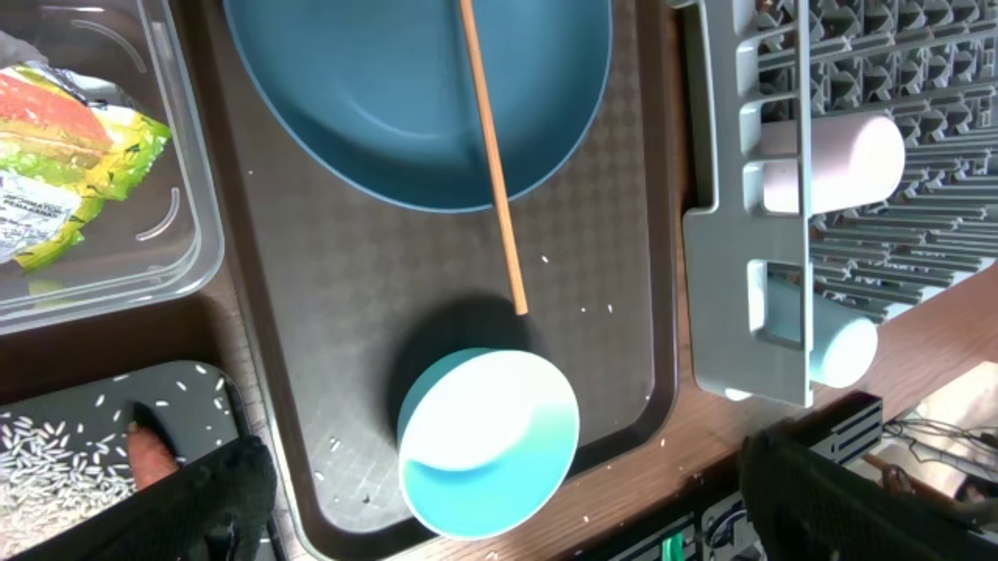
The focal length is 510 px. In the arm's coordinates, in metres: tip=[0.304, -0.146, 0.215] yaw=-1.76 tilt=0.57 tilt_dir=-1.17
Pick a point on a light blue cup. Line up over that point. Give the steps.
Light blue cup: at (490, 405)
Where the gripper would land: (317, 287)
Error right in the picture: about 0.108 m
Error up in the picture: about -0.088 m
Picture right, in the arm's axes = (cos(yaw), sin(yaw)) = (cos(-1.76), sin(-1.76)) = (-0.188, -0.982)
Picture up, in the arm's axes = (-sin(yaw), cos(yaw)) = (0.982, -0.188)
Move = error right * picture right + error up * picture up = 0.108 * (-0.188, -0.982) + (-0.088) * (0.982, -0.188) = (-0.107, -0.090) m
New position = tip + move = (0.304, -0.146) + (-0.107, -0.090) = (0.197, -0.236) m
Length of the move = sqrt((-0.107)^2 + (-0.090)^2) = 0.140 m
Already lined up (within 0.02 m)? 0.140 >= 0.02, so no
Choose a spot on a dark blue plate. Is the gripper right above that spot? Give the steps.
Dark blue plate: at (359, 67)
Where the gripper would land: (317, 287)
Error right in the picture: about 0.025 m
Error up in the picture: about 0.121 m
Picture right, in the arm's axes = (cos(yaw), sin(yaw)) = (cos(-1.76), sin(-1.76)) = (-0.188, -0.982)
Picture up, in the arm's axes = (-sin(yaw), cos(yaw)) = (0.982, -0.188)
Move = error right * picture right + error up * picture up = 0.025 * (-0.188, -0.982) + 0.121 * (0.982, -0.188) = (0.114, -0.047) m
New position = tip + move = (0.304, -0.146) + (0.114, -0.047) = (0.418, -0.193) m
Length of the move = sqrt(0.114^2 + (-0.047)^2) = 0.123 m
Lined up (within 0.02 m)? 0.123 >= 0.02, so no
